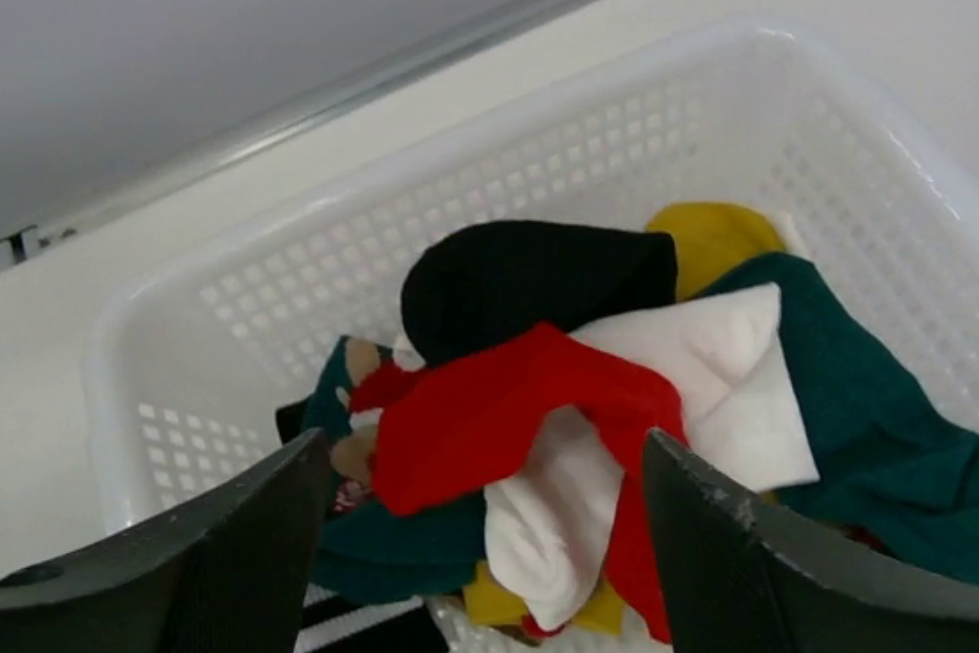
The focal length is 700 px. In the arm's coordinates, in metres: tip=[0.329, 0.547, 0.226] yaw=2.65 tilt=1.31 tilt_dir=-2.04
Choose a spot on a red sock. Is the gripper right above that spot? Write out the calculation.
Red sock: at (458, 433)
Where the gripper would land: (516, 554)
Error right in the picture ≈ -0.023 m
Error up in the picture ≈ 0.047 m
Picture right, in the arm's axes = (cos(yaw), sin(yaw)) = (cos(2.65), sin(2.65)) = (-0.882, 0.472)
Picture up, in the arm's axes = (-sin(yaw), cos(yaw)) = (-0.472, -0.882)
Move = error right * picture right + error up * picture up = -0.023 * (-0.882, 0.472) + 0.047 * (-0.472, -0.882) = (-0.002, -0.052) m
Goal = tip + move = (0.329, 0.547) + (-0.002, -0.052) = (0.327, 0.495) m
Distance to move = sqrt((-0.002)^2 + (-0.052)^2) = 0.052 m
Lined up (within 0.02 m)? 0.052 >= 0.02, so no
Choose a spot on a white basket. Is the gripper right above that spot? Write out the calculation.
White basket: at (743, 111)
Where the gripper would land: (516, 554)
Error right in the picture ≈ 0.112 m
Error up in the picture ≈ 0.200 m
Picture right, in the arm's axes = (cos(yaw), sin(yaw)) = (cos(2.65), sin(2.65)) = (-0.882, 0.472)
Picture up, in the arm's axes = (-sin(yaw), cos(yaw)) = (-0.472, -0.882)
Move = error right * picture right + error up * picture up = 0.112 * (-0.882, 0.472) + 0.200 * (-0.472, -0.882) = (-0.193, -0.124) m
Goal = tip + move = (0.329, 0.547) + (-0.193, -0.124) = (0.136, 0.423) m
Distance to move = sqrt((-0.193)^2 + (-0.124)^2) = 0.229 m
Lined up (within 0.02 m)? 0.229 >= 0.02, so no
